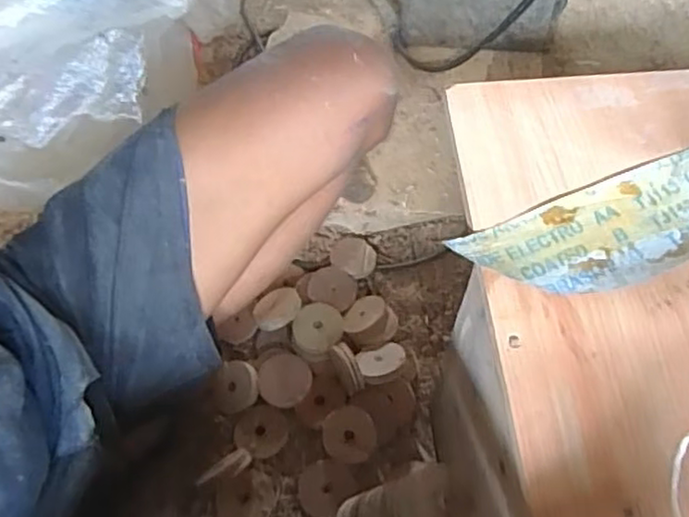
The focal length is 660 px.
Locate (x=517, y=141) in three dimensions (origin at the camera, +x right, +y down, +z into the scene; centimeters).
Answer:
(11.6, -7.9, 43.6)

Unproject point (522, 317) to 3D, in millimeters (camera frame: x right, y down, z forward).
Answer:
(102, 34, 375)

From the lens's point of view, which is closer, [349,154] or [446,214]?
[349,154]

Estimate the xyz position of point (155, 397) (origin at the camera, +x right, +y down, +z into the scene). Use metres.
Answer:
(-0.142, 0.105, 0.518)

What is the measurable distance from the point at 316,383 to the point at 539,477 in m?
0.368

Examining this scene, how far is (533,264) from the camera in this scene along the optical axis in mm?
390

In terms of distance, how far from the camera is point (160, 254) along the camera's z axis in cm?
48.0

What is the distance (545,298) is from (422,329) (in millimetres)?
349

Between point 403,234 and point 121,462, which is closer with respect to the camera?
point 121,462

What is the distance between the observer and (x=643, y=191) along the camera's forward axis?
0.414m

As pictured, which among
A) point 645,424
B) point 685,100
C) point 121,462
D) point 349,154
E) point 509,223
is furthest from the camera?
point 121,462

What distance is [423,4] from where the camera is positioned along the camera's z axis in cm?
92.4

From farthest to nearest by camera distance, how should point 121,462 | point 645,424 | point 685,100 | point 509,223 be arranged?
point 121,462
point 685,100
point 509,223
point 645,424

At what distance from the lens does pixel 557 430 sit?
343 mm

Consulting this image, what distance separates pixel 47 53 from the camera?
2.650 ft

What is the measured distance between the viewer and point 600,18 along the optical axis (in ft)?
3.450

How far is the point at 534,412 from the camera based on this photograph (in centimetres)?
34.9

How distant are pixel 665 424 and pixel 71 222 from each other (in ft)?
1.333

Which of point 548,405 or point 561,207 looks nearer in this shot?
point 548,405

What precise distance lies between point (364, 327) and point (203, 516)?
0.231m

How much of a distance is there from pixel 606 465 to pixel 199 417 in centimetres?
45.0

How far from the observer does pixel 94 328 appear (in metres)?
0.476
